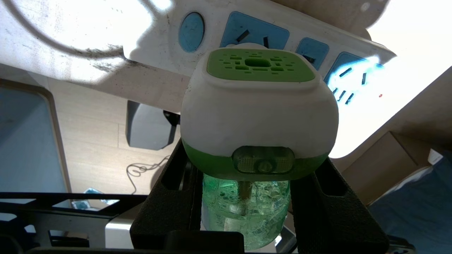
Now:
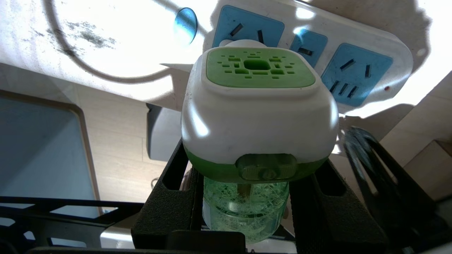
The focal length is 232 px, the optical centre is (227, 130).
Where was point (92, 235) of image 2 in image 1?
[95, 226]
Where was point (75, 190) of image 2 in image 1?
[44, 177]
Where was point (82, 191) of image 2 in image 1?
[51, 177]
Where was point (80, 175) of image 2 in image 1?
[50, 161]
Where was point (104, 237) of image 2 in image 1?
[110, 228]
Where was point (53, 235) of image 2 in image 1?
[55, 227]
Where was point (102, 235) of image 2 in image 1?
[107, 226]
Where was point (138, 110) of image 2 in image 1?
[116, 97]
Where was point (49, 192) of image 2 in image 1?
[16, 180]
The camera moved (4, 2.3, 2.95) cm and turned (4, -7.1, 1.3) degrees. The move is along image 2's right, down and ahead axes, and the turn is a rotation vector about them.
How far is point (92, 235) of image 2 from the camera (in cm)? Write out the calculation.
Match in image 1: (95, 226)
Lens distortion: small
With the camera's turn undone = (95, 226) rotated by (-4, 7.1, -1.3) degrees = (130, 242)
Disparity in x = 130 − 92 = 38 px
Pixels from centre = 130 − 227 = -97 px
Depth = (focal length × move right − pixels from centre × move ahead) ÷ disparity = (232 × 4 − (-97) × 2.95) ÷ 38 = (928 − (-286.15)) ÷ 38 = 1214.15 ÷ 38 = 32.0 cm
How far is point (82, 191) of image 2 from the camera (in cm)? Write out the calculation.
Match in image 1: (51, 177)
Lens distortion: small
With the camera's turn undone = (51, 177) rotated by (-4, 7.1, -1.3) degrees = (91, 193)
Disparity in x = 91 − 82 = 9 px, too small to triangulate
Depth by eye ≈ 138.4 cm
